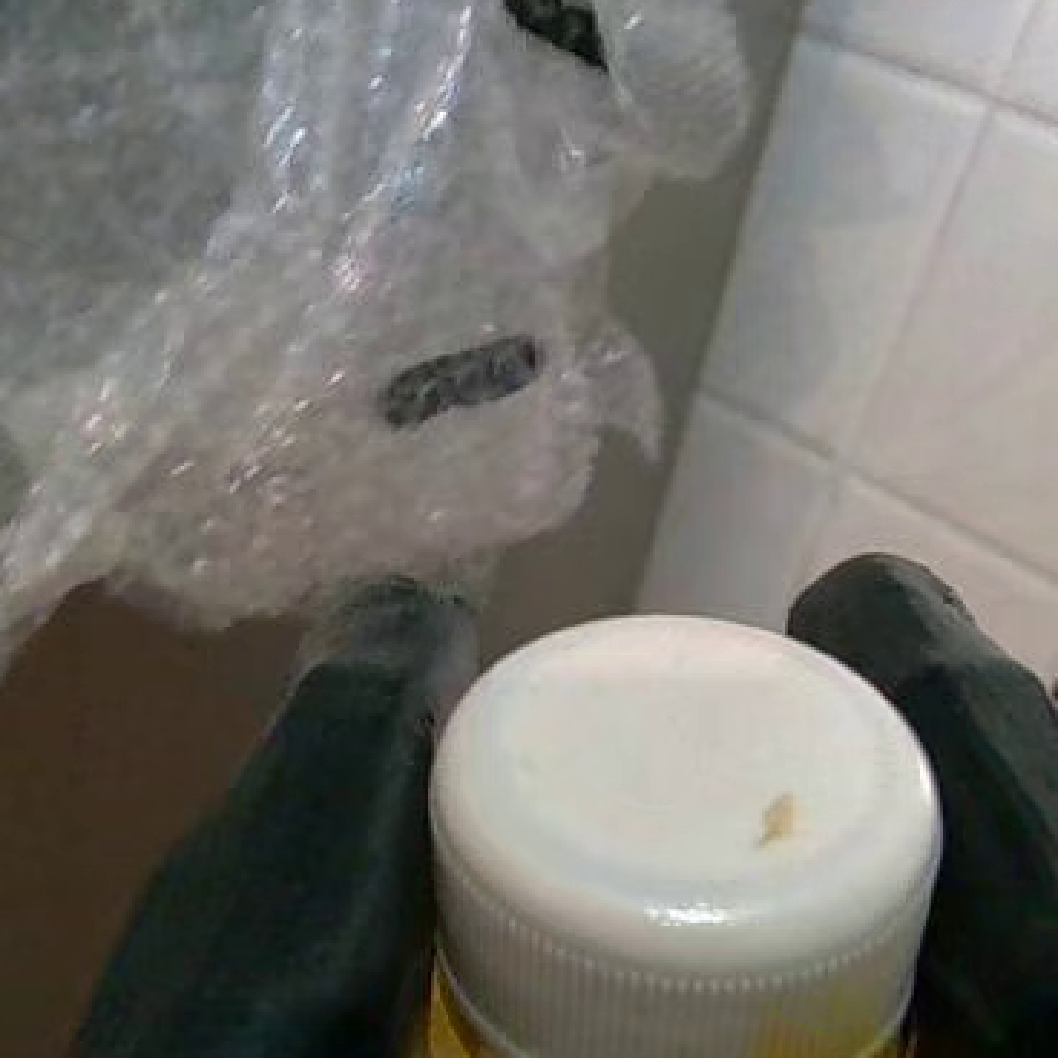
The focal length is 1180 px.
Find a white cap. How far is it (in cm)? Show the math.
Location: (688, 829)
Edge pixels: (438, 869), (935, 869)
Apparent size = 935 - 438 = 497 px
Real size ≈ 2.6 cm
Depth = focal length × real size / apparent size = 1180 × 2.6 / 497 = 6.2 cm
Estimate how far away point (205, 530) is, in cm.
27.7
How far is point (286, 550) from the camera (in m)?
0.29
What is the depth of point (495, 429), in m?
0.33
